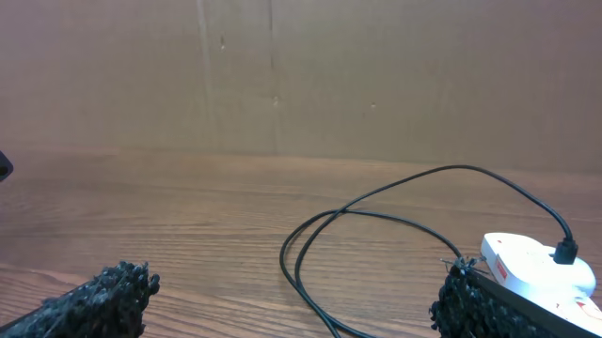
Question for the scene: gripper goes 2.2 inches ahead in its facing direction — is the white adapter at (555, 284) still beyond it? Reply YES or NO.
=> YES
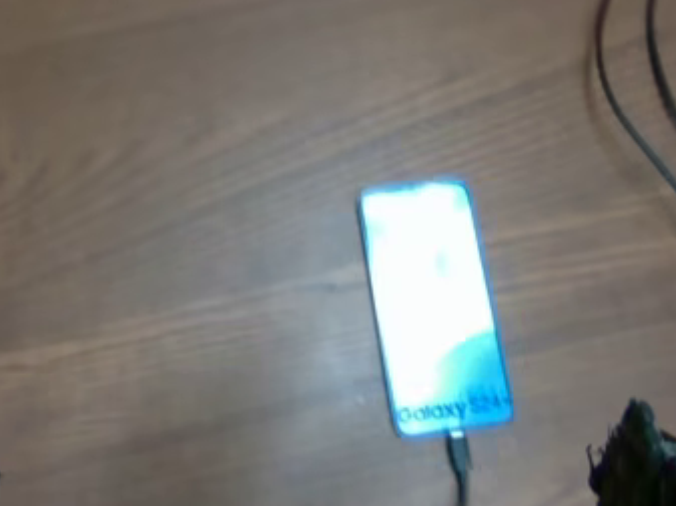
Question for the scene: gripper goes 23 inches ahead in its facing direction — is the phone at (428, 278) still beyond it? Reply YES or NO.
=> NO
